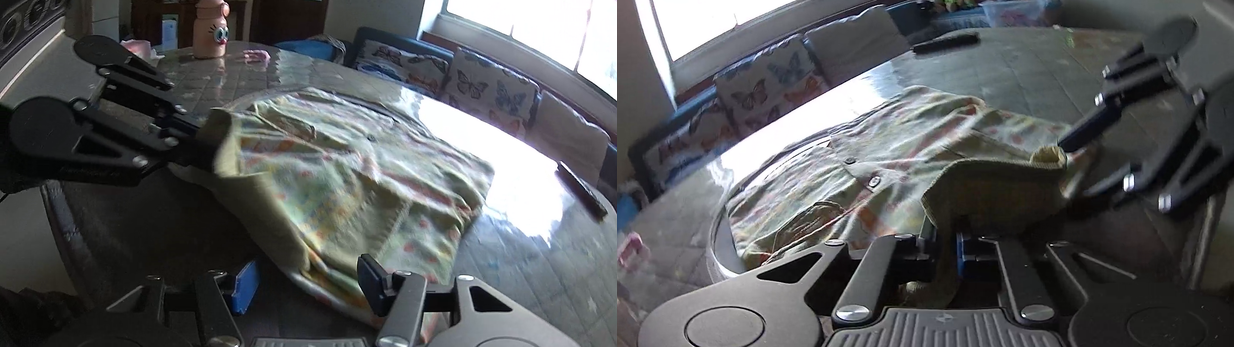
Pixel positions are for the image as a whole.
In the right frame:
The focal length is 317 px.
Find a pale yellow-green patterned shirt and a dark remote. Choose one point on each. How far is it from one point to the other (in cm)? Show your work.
Pale yellow-green patterned shirt: at (876, 154), depth ≈ 35.4 cm
Dark remote: at (946, 43), depth ≈ 71.8 cm
Difference in the image plane ≈ 26.4 cm
Depth difference = 71.8 - 35.4 = 36.4 cm
Distance = sqrt(difference in the image plane^2 + depth difference^2) = sqrt(26.4^2 + 36.4^2) = 45.0 cm
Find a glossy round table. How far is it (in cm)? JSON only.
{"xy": [1029, 64], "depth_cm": 48.1}
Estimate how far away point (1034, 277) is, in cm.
7.7
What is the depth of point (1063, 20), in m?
1.63
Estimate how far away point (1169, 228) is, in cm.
16.3
